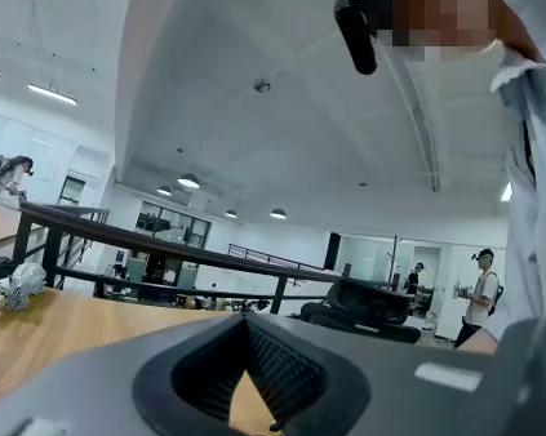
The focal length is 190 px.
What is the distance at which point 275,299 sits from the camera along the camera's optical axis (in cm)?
142.2

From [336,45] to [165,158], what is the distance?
5777 millimetres

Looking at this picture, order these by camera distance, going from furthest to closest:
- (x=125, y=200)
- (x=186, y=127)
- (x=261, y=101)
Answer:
(x=125, y=200) > (x=186, y=127) > (x=261, y=101)

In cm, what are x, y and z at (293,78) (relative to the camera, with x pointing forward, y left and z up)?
(252.8, -36.2, 206.4)

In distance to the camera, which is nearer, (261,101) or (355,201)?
(261,101)

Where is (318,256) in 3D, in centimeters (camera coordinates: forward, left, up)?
(598.9, -141.1, -117.5)

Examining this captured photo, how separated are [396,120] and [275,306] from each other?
3.40 meters

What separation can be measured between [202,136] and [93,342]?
4872mm

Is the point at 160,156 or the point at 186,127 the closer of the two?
the point at 186,127

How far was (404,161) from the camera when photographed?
389.8 centimetres

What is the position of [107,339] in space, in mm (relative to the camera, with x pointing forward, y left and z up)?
(352, 424, -332)

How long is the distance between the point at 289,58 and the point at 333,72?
2.071ft

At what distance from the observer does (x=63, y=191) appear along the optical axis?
10.726 feet

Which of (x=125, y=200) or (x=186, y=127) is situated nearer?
(x=186, y=127)

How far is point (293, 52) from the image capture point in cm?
209.1

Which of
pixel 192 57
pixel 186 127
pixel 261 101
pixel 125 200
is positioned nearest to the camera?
pixel 192 57

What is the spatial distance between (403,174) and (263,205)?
420.0 centimetres

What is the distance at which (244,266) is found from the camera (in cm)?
114.5

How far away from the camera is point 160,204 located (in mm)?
5820

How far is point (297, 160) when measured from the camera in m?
4.89

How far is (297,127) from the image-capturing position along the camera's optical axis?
3.65m

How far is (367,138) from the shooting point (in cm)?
354.0

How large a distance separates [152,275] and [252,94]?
7.59 metres
